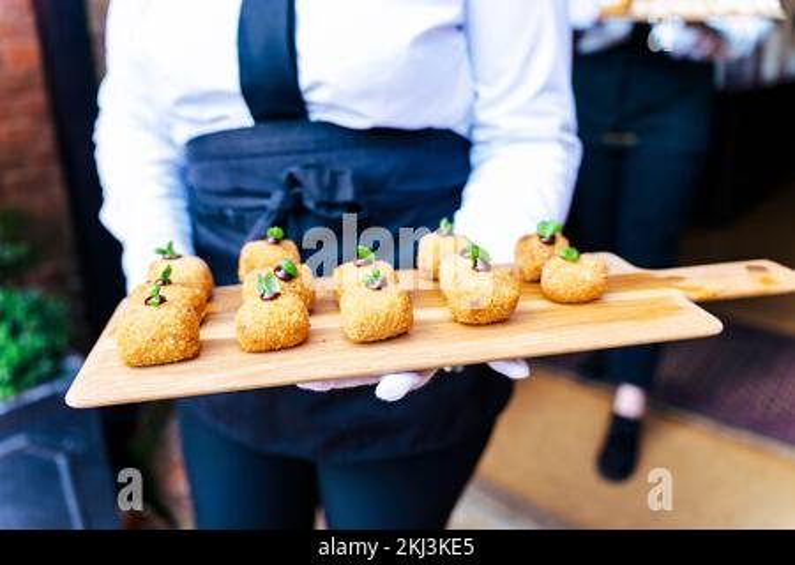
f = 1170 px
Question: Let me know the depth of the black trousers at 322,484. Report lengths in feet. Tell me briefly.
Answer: It's 5.1 ft away.

